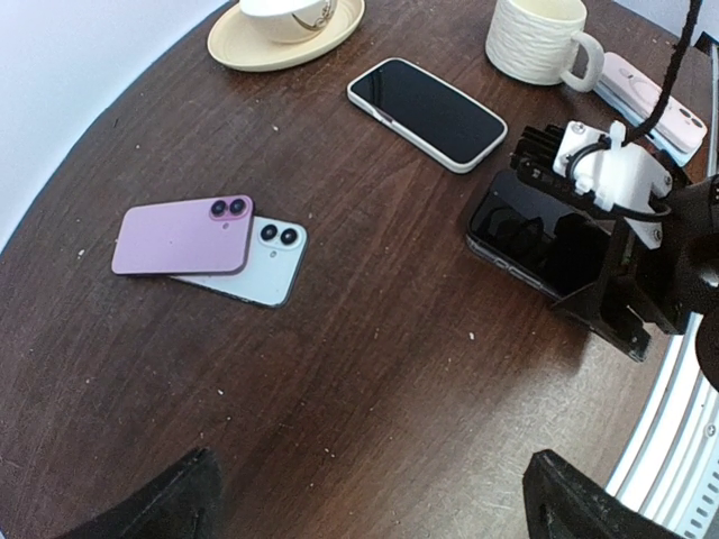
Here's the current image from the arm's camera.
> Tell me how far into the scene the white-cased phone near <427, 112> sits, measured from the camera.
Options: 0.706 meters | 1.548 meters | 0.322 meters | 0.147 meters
0.322 meters
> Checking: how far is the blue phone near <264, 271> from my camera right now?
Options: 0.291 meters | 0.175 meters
0.291 meters
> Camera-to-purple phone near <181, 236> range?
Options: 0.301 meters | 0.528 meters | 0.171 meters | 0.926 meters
0.301 meters
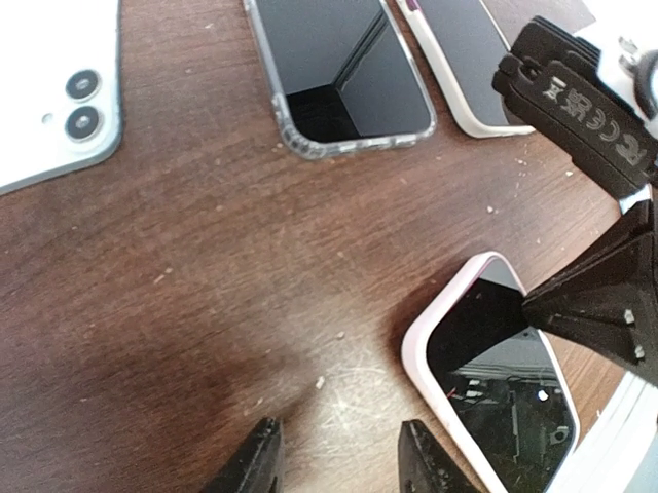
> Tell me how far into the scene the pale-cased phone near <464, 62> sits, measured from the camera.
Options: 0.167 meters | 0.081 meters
0.167 meters
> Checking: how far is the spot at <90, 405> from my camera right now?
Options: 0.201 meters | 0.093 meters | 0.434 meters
0.093 meters
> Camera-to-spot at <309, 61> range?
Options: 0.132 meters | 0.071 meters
0.132 meters
